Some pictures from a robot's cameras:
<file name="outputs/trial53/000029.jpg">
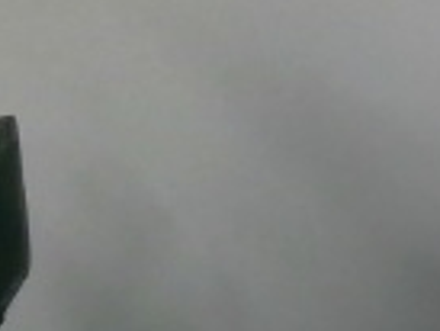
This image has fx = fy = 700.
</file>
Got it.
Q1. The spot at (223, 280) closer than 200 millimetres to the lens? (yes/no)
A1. yes

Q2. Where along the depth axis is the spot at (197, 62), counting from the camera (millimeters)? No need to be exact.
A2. 152 millimetres

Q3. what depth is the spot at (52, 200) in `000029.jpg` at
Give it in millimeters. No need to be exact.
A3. 139 millimetres

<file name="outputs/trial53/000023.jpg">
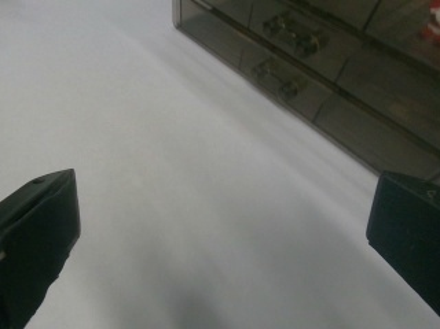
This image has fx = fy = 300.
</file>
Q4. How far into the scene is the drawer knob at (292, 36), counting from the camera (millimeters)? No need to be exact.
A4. 185 millimetres

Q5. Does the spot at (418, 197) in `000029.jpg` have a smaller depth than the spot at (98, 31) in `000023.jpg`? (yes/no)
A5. yes

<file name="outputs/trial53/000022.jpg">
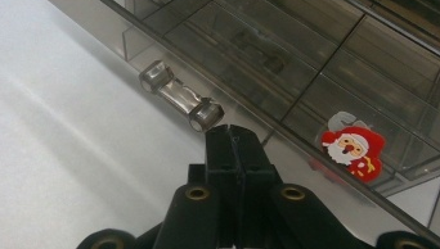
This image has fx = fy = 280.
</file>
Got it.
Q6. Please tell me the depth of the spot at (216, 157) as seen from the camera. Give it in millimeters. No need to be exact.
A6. 82 millimetres

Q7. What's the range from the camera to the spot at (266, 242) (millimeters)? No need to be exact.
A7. 74 millimetres

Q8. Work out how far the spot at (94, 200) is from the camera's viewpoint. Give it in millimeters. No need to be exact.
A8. 155 millimetres

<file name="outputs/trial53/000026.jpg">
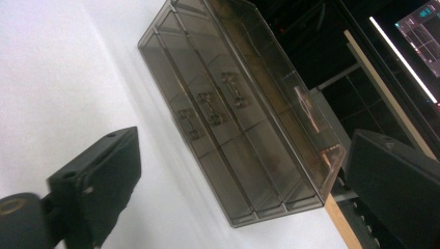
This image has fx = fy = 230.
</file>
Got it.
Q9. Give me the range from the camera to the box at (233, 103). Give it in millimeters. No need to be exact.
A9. 204 millimetres

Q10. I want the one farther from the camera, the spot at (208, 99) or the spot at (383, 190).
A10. the spot at (208, 99)

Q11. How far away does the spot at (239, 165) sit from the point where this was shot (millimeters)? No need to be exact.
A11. 216 millimetres

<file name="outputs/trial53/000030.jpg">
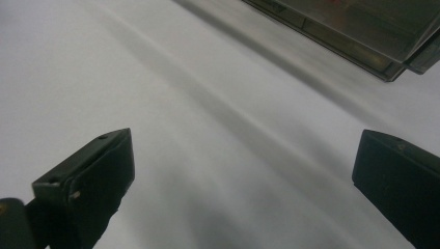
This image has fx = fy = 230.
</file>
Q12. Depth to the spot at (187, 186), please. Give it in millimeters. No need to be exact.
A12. 134 millimetres

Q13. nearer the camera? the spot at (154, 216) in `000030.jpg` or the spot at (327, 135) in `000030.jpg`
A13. the spot at (154, 216) in `000030.jpg`

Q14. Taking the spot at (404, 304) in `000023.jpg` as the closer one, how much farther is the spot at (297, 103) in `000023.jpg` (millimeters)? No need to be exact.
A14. 56 millimetres

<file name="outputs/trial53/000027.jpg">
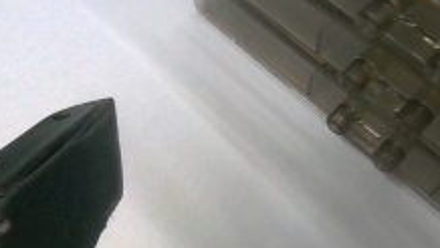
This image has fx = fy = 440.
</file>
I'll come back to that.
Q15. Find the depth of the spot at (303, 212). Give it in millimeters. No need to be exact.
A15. 189 millimetres

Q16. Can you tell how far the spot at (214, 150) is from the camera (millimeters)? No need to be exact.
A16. 206 millimetres

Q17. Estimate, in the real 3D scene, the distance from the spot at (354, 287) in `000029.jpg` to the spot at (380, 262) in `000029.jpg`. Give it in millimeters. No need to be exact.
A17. 7 millimetres

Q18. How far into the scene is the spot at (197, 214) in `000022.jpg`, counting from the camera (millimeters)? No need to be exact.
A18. 62 millimetres

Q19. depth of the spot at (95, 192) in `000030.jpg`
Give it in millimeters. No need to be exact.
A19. 61 millimetres

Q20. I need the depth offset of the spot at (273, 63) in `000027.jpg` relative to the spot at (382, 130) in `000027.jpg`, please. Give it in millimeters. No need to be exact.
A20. 41 millimetres

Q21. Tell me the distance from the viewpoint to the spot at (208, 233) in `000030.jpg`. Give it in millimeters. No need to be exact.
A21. 122 millimetres

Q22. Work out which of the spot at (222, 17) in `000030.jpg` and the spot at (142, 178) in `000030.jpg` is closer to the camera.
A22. the spot at (142, 178) in `000030.jpg`

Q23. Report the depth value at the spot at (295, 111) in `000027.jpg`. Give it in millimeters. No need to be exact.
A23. 211 millimetres

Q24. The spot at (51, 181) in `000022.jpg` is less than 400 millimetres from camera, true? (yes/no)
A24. yes

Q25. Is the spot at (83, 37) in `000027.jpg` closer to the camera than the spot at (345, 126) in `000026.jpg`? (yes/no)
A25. yes

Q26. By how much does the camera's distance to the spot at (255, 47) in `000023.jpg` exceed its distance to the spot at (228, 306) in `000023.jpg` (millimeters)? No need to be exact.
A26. 66 millimetres

